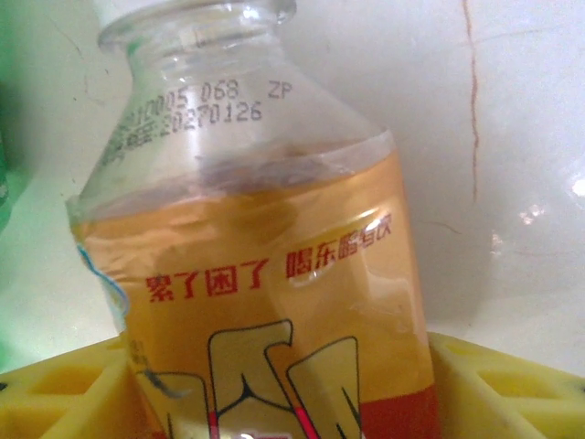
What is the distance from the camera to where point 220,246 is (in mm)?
58

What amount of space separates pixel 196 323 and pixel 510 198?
0.254ft

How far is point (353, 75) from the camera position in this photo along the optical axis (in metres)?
0.084

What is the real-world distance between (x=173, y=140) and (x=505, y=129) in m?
0.073

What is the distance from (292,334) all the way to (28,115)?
104mm

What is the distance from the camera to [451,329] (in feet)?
0.337

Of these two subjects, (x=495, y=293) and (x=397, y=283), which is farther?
(x=495, y=293)

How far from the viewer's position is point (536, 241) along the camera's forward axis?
8.9 centimetres

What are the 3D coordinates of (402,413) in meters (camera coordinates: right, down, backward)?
(0.021, 0.036, -0.066)

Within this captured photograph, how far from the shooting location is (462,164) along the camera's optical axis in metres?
0.086

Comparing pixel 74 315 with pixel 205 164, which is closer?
pixel 205 164

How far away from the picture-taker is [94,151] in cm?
10.6

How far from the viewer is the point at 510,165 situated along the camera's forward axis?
8.4 cm

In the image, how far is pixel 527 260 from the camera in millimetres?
91

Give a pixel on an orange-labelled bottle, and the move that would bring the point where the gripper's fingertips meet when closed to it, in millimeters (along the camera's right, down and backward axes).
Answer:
[266, 275], offset (-5, -24, 35)

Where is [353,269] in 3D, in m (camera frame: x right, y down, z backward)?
(0.011, 0.009, -0.063)

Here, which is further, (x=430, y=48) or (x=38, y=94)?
(x=38, y=94)
